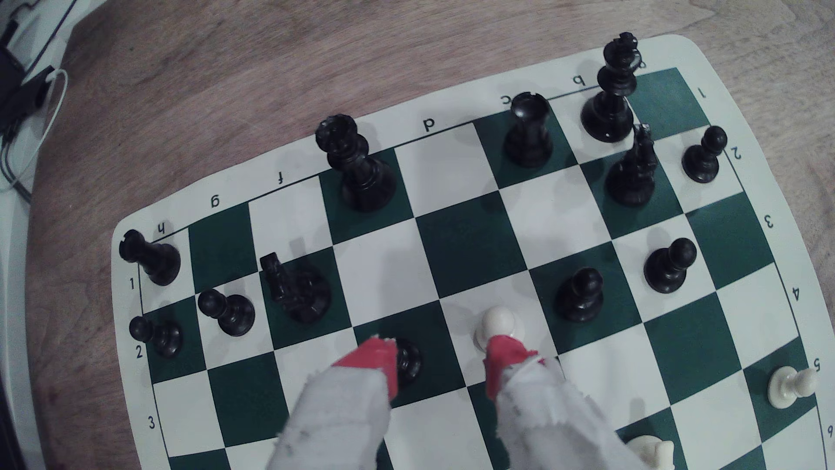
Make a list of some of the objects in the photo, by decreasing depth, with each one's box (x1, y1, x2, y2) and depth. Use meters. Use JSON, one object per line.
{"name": "black chess pawn", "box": [119, 229, 180, 286], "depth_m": 0.224}
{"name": "black chess pawn", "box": [315, 114, 397, 212], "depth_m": 0.220}
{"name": "black chess pawn", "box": [129, 316, 183, 359], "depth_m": 0.216}
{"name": "black chess pawn", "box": [581, 32, 642, 143], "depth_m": 0.215}
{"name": "black chess pawn", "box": [504, 92, 553, 168], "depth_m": 0.213}
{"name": "black chess pawn", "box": [197, 289, 255, 336], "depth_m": 0.213}
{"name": "black chess pawn", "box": [682, 126, 727, 183], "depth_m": 0.207}
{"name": "white chess pawn", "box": [474, 306, 524, 351], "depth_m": 0.203}
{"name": "black chess pawn", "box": [260, 252, 331, 324], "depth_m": 0.203}
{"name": "black chess pawn", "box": [605, 124, 658, 207], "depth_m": 0.203}
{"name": "black chess pawn", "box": [396, 338, 422, 388], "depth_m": 0.201}
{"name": "green white chessboard", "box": [111, 36, 835, 470], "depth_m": 0.196}
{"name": "black chess pawn", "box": [644, 238, 697, 293], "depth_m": 0.193}
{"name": "black chess pawn", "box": [556, 267, 604, 322], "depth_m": 0.188}
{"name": "white chess pawn", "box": [768, 366, 818, 409], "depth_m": 0.169}

